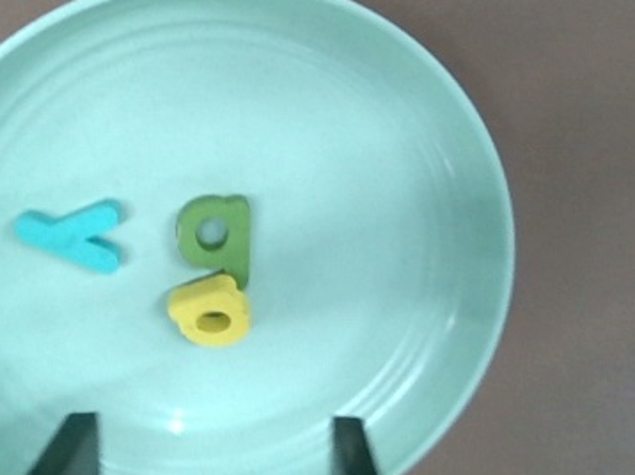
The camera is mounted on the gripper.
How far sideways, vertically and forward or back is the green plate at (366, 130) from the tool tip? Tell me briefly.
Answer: 4.5 centimeters right, 7.6 centimeters up and 7.0 centimeters forward to get there.
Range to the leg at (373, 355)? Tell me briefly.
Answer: I don't see the leg anywhere in the frame.
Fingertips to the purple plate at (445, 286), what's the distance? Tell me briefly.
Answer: No purple plate in view, so I can't say.
